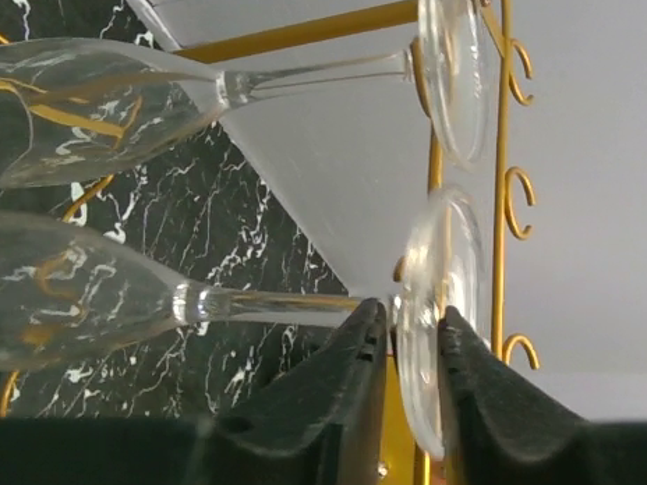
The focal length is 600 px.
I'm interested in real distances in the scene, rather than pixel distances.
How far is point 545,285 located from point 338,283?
0.293 m

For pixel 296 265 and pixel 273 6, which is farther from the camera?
pixel 296 265

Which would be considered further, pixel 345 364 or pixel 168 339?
pixel 168 339

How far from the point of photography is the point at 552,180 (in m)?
0.631

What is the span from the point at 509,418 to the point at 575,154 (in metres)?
0.581

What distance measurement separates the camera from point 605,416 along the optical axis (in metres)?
0.929

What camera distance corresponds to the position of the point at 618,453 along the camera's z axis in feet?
0.098

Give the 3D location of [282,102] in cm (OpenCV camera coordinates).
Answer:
(-3.9, -14.1, 62.2)

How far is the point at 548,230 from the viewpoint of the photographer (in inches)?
27.66

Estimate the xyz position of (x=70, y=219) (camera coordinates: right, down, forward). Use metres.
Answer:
(-0.183, -0.017, 0.475)

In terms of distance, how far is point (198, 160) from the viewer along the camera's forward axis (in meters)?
0.611

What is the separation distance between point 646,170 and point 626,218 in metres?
0.080

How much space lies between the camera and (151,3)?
55.9cm

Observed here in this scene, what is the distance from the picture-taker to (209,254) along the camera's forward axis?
617 mm

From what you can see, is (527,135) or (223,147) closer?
(527,135)

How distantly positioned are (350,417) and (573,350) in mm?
955

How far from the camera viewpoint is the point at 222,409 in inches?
24.41

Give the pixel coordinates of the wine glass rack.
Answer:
(300, 29)
